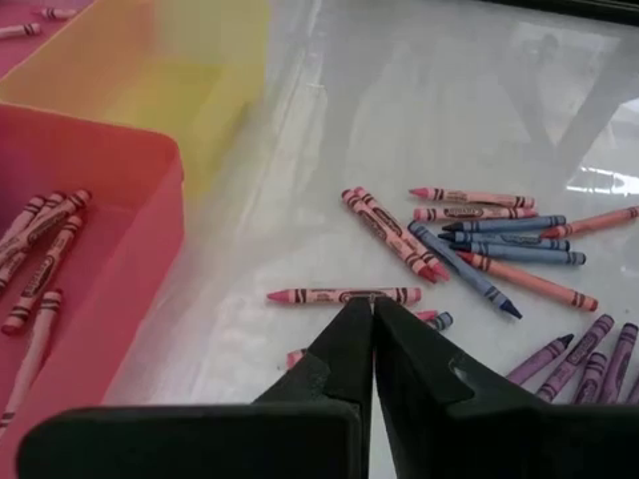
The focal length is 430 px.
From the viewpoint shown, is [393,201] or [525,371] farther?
[393,201]

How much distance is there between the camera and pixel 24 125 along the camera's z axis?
25.4cm

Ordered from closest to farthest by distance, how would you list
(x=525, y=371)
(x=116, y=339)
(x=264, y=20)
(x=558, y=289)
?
1. (x=116, y=339)
2. (x=525, y=371)
3. (x=558, y=289)
4. (x=264, y=20)

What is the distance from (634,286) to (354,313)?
28.5 centimetres

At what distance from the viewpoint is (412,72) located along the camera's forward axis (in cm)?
44.4

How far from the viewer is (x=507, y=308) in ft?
0.857

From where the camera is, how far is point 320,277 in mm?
274

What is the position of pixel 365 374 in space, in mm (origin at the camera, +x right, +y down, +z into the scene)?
(7, 21, 67)

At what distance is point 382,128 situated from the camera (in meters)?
0.378

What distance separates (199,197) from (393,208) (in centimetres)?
14.1

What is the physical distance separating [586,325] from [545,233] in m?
0.071

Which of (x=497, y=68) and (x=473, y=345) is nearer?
(x=473, y=345)

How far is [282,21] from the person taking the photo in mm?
490

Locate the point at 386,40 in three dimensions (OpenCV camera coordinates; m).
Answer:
(0.076, -0.224, 0.483)

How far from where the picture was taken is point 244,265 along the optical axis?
27.6 centimetres

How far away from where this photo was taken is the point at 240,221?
29.8 centimetres

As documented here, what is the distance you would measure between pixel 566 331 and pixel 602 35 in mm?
475

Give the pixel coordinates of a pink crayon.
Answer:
[342,293]
